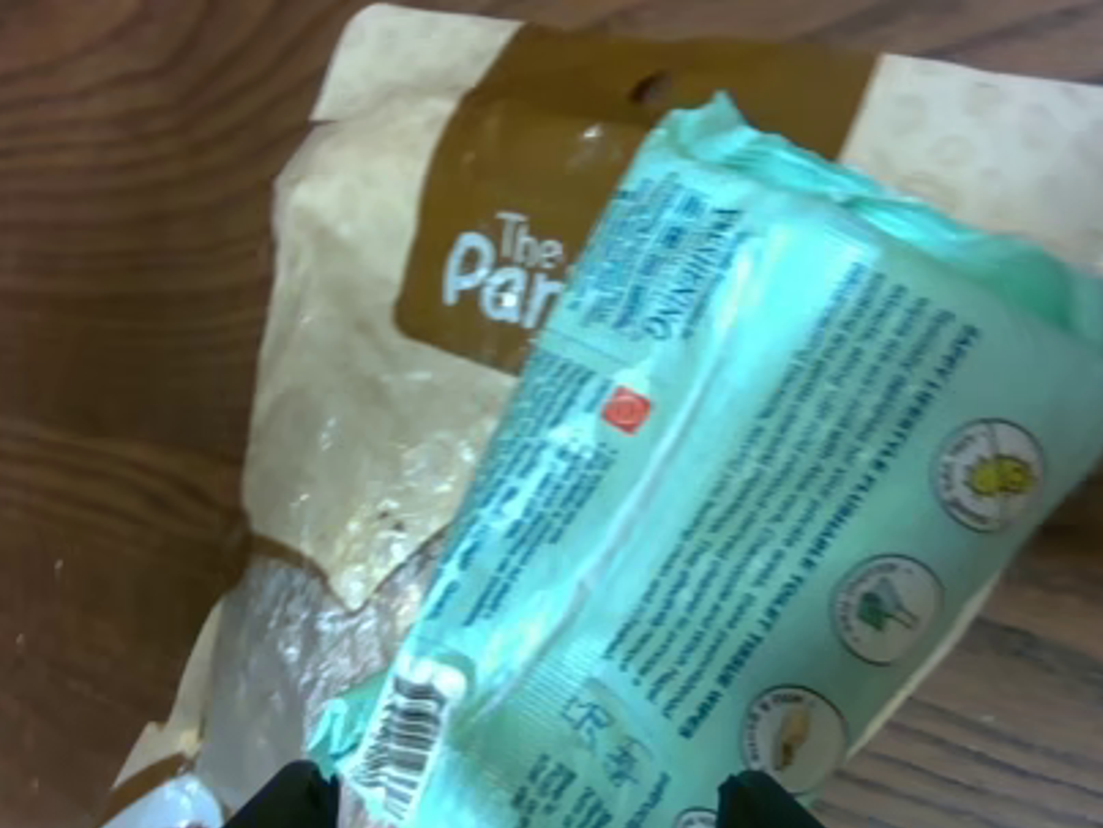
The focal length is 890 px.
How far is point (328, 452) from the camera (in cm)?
16.3
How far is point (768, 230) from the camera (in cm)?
11.2
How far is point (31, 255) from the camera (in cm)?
26.7
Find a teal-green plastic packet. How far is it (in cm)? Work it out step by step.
Location: (831, 383)
Edge pixels: (516, 389), (908, 687)
Size in pixels = √((908 - 516)² + (687 - 389)²) = 492 px
Physical size ≈ 6.5 cm
Distance = focal length × physical size / size in pixels = 890 × 6.5 / 492 = 11.8 cm
